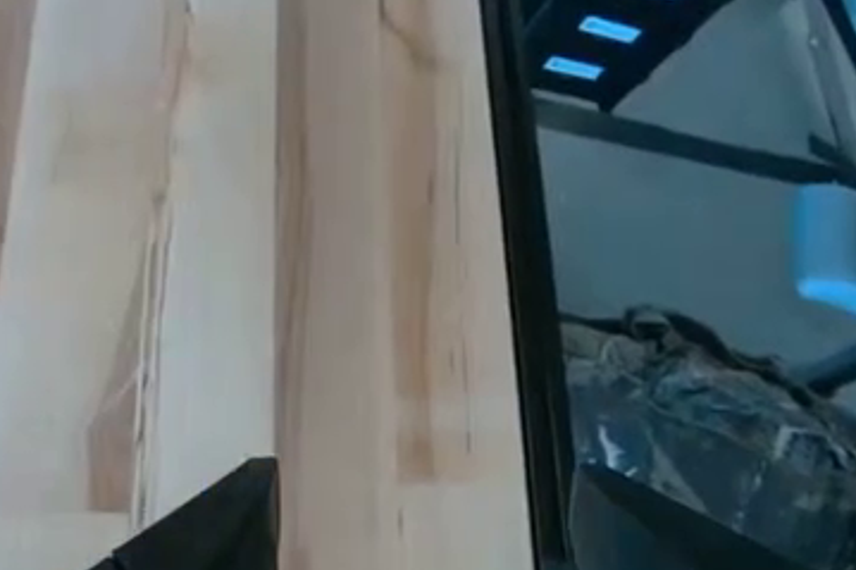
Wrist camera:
Projected onto the approach axis, the distance from the fingertips to the black frame rail at (x=523, y=296) comes to 0.196 meters.
To grasp the black frame rail at (x=523, y=296), the jaws have to slide right.
